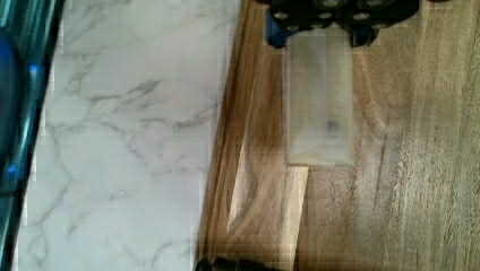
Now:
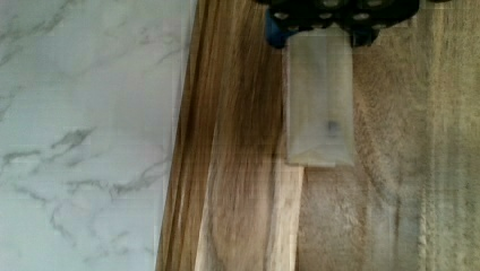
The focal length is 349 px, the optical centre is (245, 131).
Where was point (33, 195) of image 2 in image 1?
[114, 128]
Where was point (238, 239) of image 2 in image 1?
[268, 161]
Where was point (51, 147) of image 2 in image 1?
[128, 93]
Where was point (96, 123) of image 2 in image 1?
[163, 76]
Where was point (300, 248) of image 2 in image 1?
[312, 168]
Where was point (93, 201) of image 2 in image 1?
[160, 133]
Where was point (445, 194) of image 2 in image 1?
[420, 133]
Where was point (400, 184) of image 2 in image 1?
[387, 125]
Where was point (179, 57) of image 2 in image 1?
[227, 27]
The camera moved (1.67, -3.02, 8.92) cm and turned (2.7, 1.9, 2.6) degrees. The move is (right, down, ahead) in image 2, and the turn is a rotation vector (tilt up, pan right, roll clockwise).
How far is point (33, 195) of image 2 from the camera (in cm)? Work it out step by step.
Same point in image 1: (114, 128)
Lens distortion: small
Corrected for the turn = (114, 128) rotated by (-2.7, -1.9, -2.6) degrees = (101, 151)
Parallax in x = 101 − 33 = 68 px
Pixels from centre = 101 − 245 = -144 px
Depth = (focal length × move right − pixels from centre × move ahead) / parallax = (349 × 1.67 − (-144) × 8.92) / 68 = (582.83 − (-1284.48)) / 68 = 1867.31 / 68 = 27.5 cm
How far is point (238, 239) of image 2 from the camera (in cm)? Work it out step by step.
Same point in image 1: (268, 161)
Lens distortion: small
Corrected for the turn = (268, 161) rotated by (-2.7, -1.9, -2.6) degrees = (258, 177)
Parallax in y = 177 − 239 = -62 px
Pixels from centre = 177 − 131 = 46 px
Depth = (focal length × move down − pixels from centre × move ahead) / parallax = (349 × (-3.02) − 46 × 8.92) / (-62) = (-1053.98 − 410.32) / (-62) = -1464.3 / (-62) = 23.6 cm
